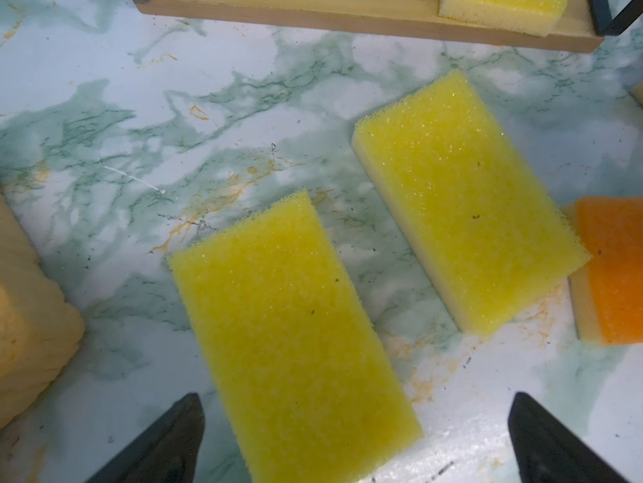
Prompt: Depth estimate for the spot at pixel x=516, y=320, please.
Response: 158 mm

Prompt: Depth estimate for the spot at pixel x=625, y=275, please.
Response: 140 mm

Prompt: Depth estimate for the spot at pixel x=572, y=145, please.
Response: 176 mm

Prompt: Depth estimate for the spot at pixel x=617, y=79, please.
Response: 184 mm

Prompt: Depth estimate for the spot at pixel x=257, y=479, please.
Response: 131 mm

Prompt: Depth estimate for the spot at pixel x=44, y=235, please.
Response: 175 mm

